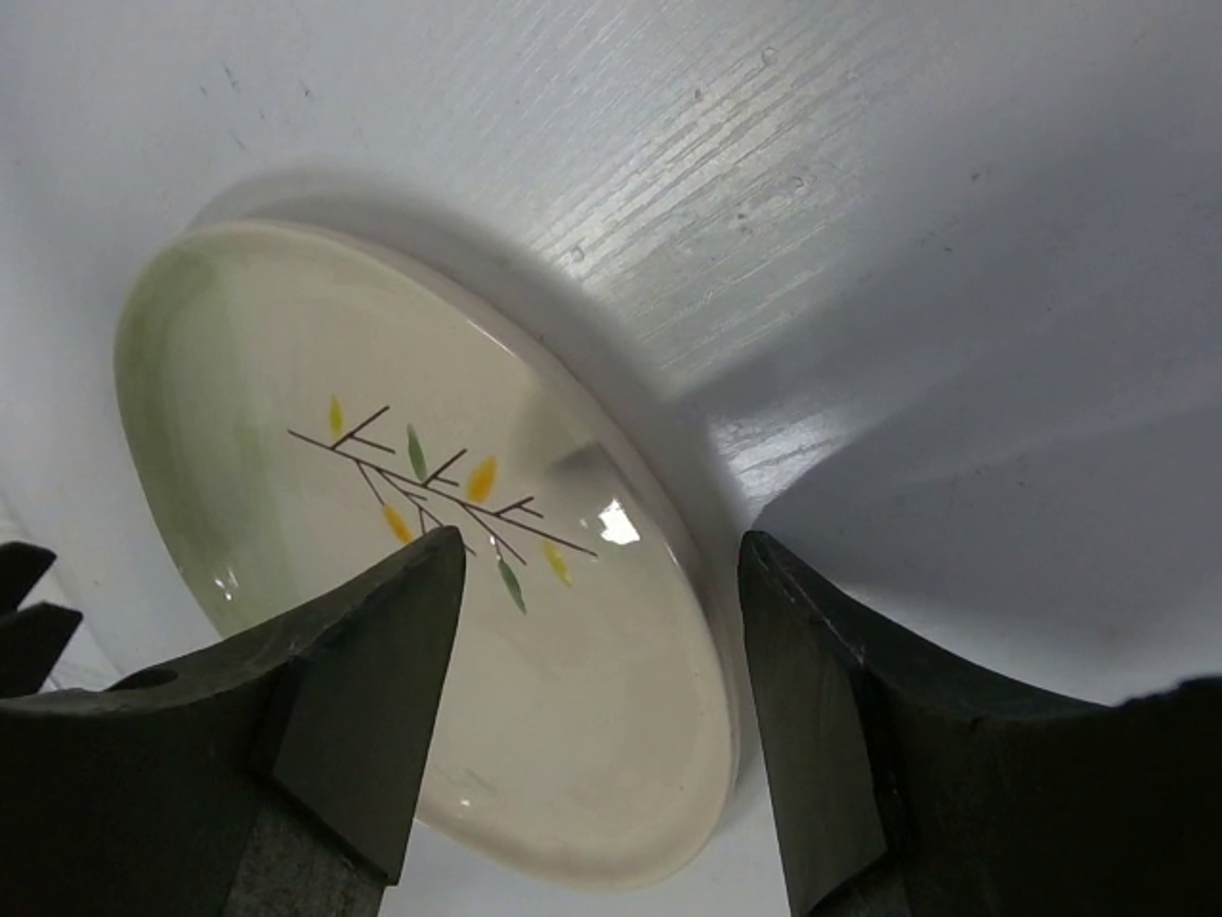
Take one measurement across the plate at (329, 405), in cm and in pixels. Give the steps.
Physical size ≈ 19.5 cm
Opposite edges: (144, 274), (723, 804)
Size in pixels = √((723 - 144)² + (804 - 274)²) = 785 px
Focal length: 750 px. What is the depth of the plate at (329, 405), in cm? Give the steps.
Depth = focal length × physical size / size in pixels = 750 × 19.5 / 785 = 18.6 cm
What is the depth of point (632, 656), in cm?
17.2
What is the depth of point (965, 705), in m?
0.064
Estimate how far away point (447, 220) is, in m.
0.148
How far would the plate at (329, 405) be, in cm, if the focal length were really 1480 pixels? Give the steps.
Depth = focal length × physical size / size in pixels = 1480 × 19.5 / 785 = 36.8 cm
